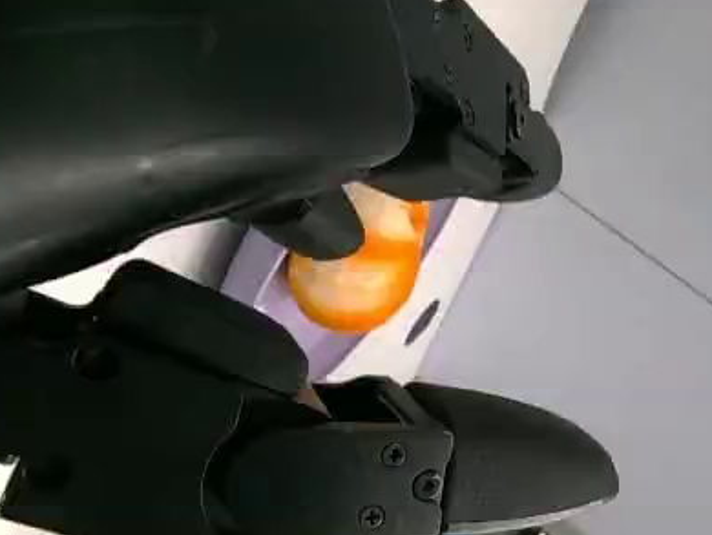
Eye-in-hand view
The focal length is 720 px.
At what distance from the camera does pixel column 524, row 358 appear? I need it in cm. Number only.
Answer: 77.1
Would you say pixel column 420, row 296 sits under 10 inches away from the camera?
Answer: No.
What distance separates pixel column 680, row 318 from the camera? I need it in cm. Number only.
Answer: 62.0
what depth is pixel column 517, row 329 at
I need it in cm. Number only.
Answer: 75.8
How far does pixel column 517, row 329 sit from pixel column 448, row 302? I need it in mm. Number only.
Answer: 81
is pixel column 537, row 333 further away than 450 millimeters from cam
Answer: Yes.
